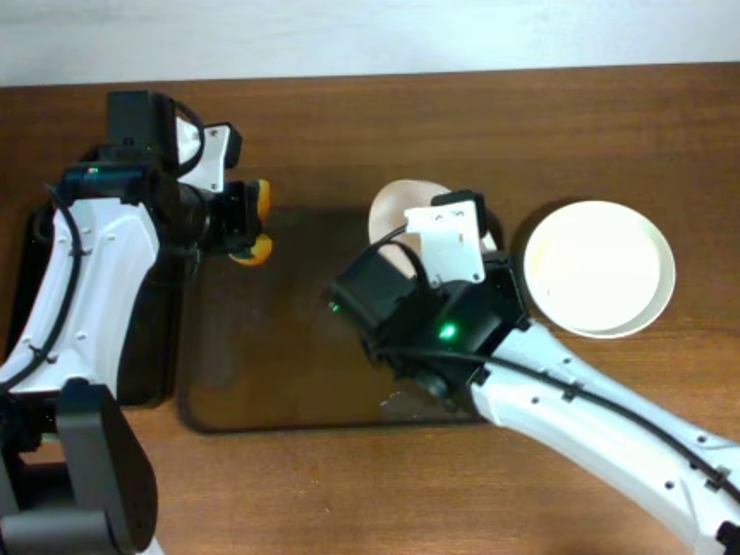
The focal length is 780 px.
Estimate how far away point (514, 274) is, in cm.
65.8
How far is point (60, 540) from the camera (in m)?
0.48
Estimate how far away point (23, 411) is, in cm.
48.0
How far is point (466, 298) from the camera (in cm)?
54.8
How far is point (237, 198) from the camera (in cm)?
76.9
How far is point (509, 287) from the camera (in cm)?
66.7
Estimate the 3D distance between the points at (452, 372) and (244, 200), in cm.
34.7
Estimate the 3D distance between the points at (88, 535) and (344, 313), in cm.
23.8
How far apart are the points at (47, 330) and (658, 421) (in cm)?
38.4
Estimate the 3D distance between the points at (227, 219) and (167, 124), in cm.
11.4
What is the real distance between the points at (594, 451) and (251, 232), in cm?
43.0
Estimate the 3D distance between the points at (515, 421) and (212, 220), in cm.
38.0
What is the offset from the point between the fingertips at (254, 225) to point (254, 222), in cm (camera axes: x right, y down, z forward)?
0.3, -0.2, -1.3
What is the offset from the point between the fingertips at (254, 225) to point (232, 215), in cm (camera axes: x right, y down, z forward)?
-0.1, 0.1, -10.4
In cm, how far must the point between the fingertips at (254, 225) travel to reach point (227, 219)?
10.4
